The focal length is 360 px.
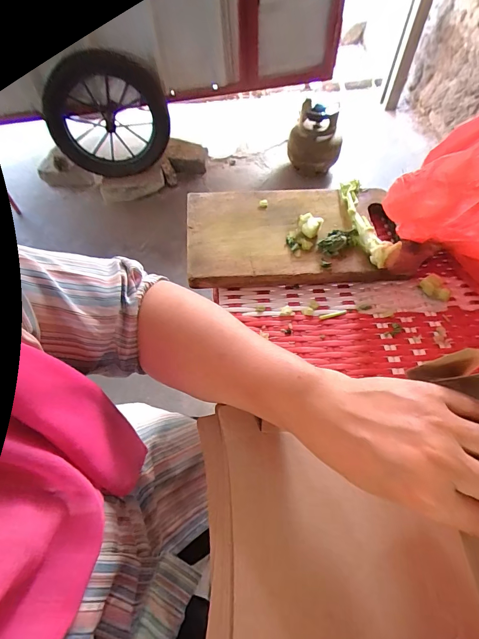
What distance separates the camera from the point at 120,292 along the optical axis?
324 mm

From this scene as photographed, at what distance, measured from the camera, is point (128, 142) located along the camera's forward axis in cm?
147.7

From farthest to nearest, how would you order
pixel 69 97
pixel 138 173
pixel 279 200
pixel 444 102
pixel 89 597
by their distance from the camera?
pixel 444 102 > pixel 138 173 > pixel 69 97 > pixel 279 200 > pixel 89 597

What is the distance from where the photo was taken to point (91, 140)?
143.2 cm

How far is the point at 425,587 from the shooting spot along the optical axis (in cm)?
24.7

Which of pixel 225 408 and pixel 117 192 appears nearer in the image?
pixel 225 408

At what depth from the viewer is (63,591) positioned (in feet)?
0.735

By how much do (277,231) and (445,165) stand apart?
17.9cm

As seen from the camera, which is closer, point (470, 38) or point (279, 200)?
point (279, 200)

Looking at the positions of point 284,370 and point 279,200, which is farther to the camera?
point 279,200

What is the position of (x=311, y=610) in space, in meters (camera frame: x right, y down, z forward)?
(0.047, 0.192, 0.236)

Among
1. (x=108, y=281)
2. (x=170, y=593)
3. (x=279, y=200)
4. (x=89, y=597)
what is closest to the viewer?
(x=89, y=597)

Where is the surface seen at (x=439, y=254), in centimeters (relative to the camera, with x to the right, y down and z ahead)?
(23.5, -7.6, 42.0)

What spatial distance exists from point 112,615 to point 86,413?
0.157 metres

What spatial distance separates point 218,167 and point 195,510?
1.580 metres

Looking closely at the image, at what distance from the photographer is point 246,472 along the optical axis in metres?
0.280

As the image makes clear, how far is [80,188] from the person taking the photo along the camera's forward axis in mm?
1586

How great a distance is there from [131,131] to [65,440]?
1494 millimetres

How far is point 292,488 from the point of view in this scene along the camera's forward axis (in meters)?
0.274

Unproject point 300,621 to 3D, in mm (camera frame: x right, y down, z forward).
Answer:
(39, 196, 232)

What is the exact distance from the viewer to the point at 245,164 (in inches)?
68.04

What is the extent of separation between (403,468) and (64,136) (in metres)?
1.660

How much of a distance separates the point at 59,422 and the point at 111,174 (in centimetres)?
151.4
